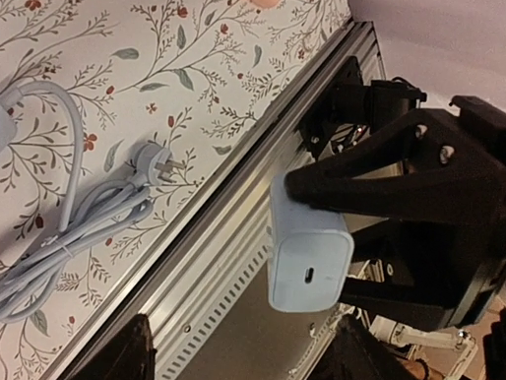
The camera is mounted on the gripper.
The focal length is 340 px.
Prompt: If this photo were flipped horizontally, which side of the metal rail at pixel column 226, row 254 would the plug at pixel column 309, row 256 appear on, right or left?
Response: Left.

Prompt: If you reflected this image in a mirror held along its side edge, would the reflection show the metal rail at pixel column 226, row 254 to the right or left of the plug at pixel column 309, row 256?
Response: Right.

Prompt: Suppose the plug at pixel column 309, row 256 were placed in the metal rail at pixel column 226, row 254's spot. Would it appear larger in the camera image than it does now?
Response: No.

